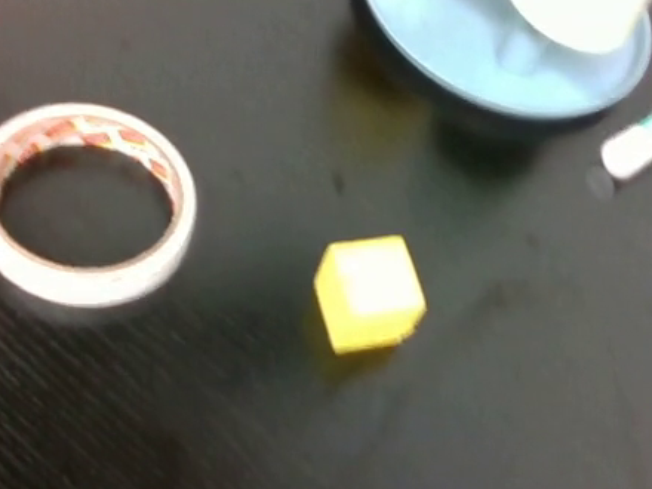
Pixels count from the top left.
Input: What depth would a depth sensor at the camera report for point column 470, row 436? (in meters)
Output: 0.386
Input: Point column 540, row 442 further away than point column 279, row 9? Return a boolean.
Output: False
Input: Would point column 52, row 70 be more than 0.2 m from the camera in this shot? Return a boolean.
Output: True
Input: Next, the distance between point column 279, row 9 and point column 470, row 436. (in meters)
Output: 0.240
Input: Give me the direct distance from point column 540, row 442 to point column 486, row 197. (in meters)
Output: 0.128
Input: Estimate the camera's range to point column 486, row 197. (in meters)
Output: 0.452
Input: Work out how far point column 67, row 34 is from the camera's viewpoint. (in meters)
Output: 0.432
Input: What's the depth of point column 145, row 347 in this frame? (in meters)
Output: 0.368
